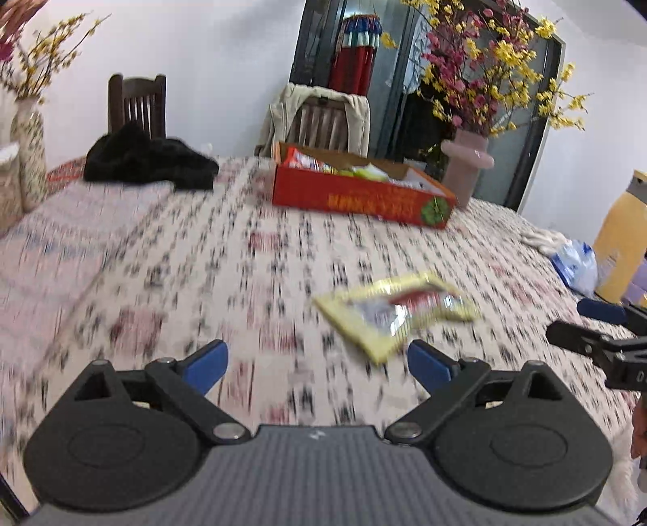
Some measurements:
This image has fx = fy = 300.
(1) Where in the image do you see an open red cardboard box, and how far from the camera (in m)?
Solution: (359,195), 0.47m
(2) black garment visible? Answer yes or no.
Solution: yes
(3) How distant is the spot at pixel (408,214) from the yellow snack packet @ (398,314) in m? No need to be exact.
Solution: 0.29m
